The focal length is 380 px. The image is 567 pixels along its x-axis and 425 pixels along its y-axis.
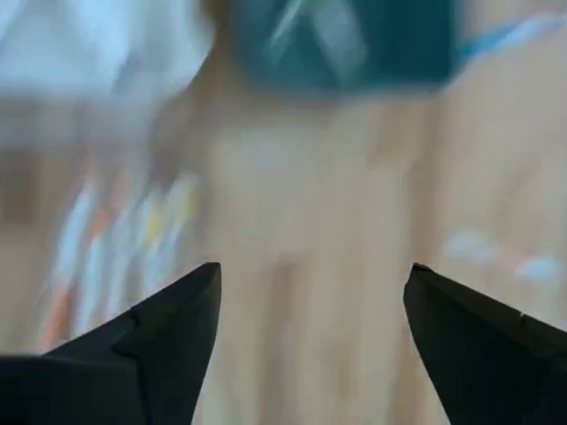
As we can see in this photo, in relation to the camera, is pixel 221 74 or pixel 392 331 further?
pixel 392 331

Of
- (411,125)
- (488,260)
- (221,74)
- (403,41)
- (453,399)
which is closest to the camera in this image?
(453,399)

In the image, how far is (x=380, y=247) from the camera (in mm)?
330

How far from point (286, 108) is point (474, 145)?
20.1cm

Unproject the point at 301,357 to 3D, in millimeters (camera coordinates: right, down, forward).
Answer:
(14, 115, 304)

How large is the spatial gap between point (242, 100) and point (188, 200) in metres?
0.079

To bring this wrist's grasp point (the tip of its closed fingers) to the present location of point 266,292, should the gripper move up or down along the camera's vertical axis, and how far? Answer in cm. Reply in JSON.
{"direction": "down", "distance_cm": 4.1}

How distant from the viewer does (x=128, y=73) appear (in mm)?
231

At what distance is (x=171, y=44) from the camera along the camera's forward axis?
241 millimetres

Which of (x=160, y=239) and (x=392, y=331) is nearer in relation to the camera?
(x=160, y=239)

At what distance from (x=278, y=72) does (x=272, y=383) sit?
0.764ft

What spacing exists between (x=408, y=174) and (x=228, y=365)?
8.50 inches

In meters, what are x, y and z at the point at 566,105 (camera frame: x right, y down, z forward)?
(0.313, -0.118, 0.426)

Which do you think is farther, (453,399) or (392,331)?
(392,331)

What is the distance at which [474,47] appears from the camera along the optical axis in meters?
0.359

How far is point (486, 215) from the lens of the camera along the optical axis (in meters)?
0.384

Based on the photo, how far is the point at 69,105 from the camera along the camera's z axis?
0.222m

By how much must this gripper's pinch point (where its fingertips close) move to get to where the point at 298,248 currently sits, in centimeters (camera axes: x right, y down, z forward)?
(0.2, 0.9, 18.6)

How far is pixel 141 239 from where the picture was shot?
0.794 feet

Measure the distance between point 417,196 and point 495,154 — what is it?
0.358 feet

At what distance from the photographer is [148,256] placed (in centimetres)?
24.4

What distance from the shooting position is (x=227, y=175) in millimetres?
267

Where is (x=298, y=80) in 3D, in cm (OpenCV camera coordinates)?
(1.1, -9.6, 28.0)

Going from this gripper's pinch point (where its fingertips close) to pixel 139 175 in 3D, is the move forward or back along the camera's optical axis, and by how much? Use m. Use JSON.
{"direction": "forward", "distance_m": 0.132}

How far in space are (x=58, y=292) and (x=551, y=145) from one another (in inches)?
19.08

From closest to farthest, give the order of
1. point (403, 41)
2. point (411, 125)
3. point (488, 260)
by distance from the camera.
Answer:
1. point (403, 41)
2. point (411, 125)
3. point (488, 260)

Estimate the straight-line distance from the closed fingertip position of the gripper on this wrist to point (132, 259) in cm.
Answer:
16.8
